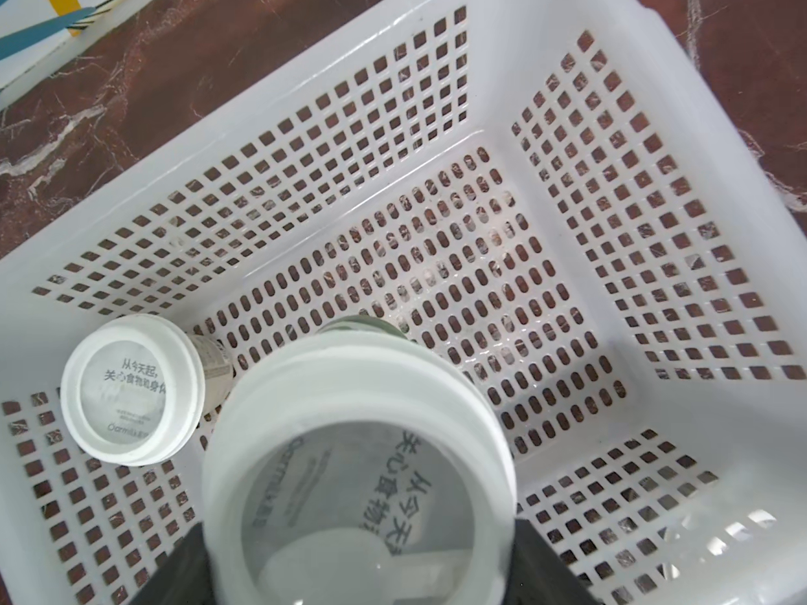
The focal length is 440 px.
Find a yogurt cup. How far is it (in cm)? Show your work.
Position in the image: (146, 375)
Opposite edges: (84, 339), (192, 431)
Size in the image = sqrt((192 - 84)^2 + (431 - 339)^2) = 142 px
Real size ≈ 6.9 cm
Distance = focal length * real size / size in the image = 440 * 6.9 / 142 = 21.4 cm
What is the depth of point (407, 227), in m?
0.28
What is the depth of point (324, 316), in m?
0.28
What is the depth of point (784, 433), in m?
0.18
